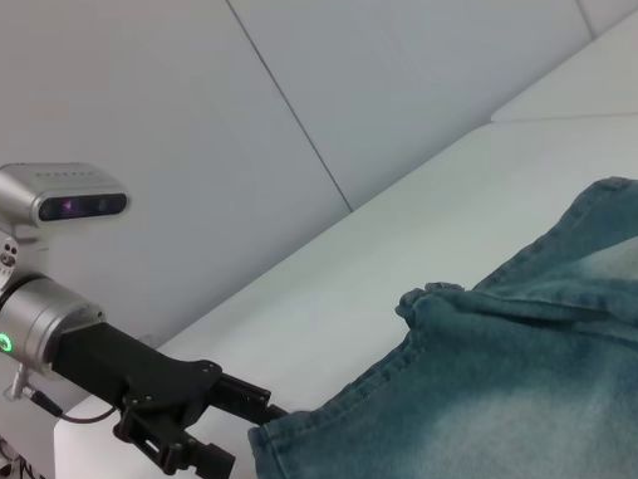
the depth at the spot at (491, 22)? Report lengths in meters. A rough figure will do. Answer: Around 0.93 meters.
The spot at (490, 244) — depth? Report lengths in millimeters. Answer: Around 608 millimeters.
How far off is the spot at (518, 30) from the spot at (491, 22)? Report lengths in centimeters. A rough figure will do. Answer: Around 4 centimeters.
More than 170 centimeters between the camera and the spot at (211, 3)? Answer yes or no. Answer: No.
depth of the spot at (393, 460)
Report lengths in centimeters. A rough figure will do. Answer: Around 42 centimeters.
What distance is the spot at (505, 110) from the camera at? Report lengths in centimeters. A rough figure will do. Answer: Around 93 centimeters.
